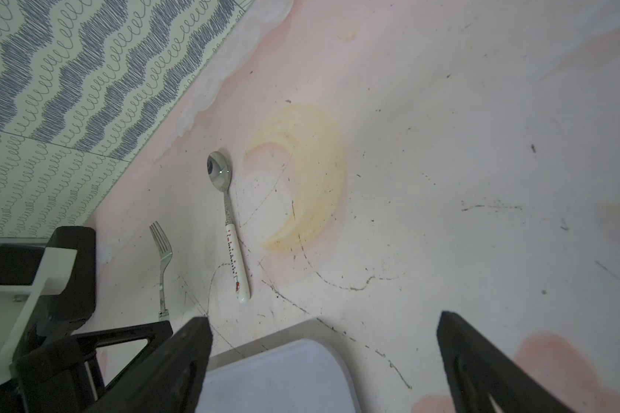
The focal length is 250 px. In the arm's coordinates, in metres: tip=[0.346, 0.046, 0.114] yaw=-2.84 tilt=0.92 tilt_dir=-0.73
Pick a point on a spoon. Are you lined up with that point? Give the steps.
Spoon: pixel (217, 164)
Where the gripper would land if it went straight down: (403, 301)
Offset right in the picture ~ -0.214 m
Offset up in the picture ~ 0.136 m
Picture right, in the arm's axes = (cos(yaw), sin(yaw)) = (cos(-2.84), sin(-2.84)) = (-0.955, -0.297)
Picture up, in the arm's axes = (-sin(yaw), cos(yaw)) = (0.297, -0.955)
Move = offset right * picture right + offset up * picture up = -0.214 * (-0.955, -0.297) + 0.136 * (0.297, -0.955) = (0.245, -0.066) m
Target = tip + move = (0.346, 0.046) + (0.245, -0.066) = (0.591, -0.020) m
Distance to move = sqrt(0.245**2 + (-0.066)**2) = 0.254 m
Lined up (within 0.02 m)? 0.254 >= 0.02, so no
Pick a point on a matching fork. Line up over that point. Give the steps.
Matching fork: pixel (160, 239)
Where the gripper would land if it went straight down: (403, 301)
Offset right in the picture ~ -0.373 m
Offset up in the picture ~ 0.057 m
Picture right, in the arm's axes = (cos(yaw), sin(yaw)) = (cos(-2.84), sin(-2.84)) = (-0.955, -0.297)
Picture up, in the arm's axes = (-sin(yaw), cos(yaw)) = (0.297, -0.955)
Move = offset right * picture right + offset up * picture up = -0.373 * (-0.955, -0.297) + 0.057 * (0.297, -0.955) = (0.373, 0.056) m
Target = tip + move = (0.346, 0.046) + (0.373, 0.056) = (0.719, 0.102) m
Distance to move = sqrt(0.373**2 + 0.056**2) = 0.377 m
Already lined up (within 0.02 m)? 0.377 >= 0.02, so no
